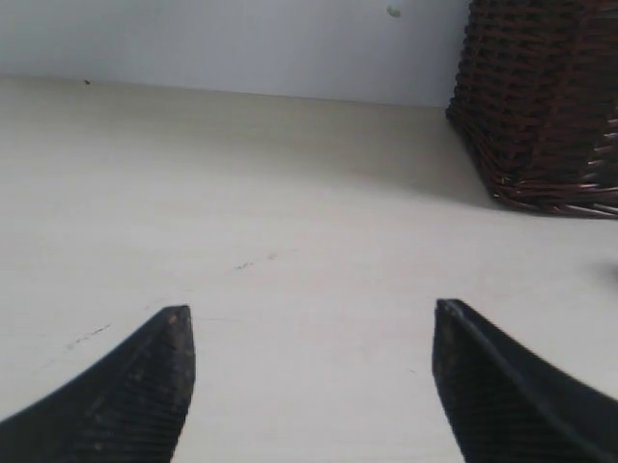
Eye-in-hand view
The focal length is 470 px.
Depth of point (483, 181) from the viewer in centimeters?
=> 51.7 centimetres
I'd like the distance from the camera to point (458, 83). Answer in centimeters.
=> 63.5 centimetres
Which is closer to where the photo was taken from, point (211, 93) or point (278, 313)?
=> point (278, 313)
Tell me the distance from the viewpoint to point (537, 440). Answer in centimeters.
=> 7.0 centimetres
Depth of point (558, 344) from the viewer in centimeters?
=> 33.9 centimetres
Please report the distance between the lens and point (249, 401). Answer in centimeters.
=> 28.3 centimetres
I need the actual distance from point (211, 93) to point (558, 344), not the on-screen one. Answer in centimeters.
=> 50.9 centimetres
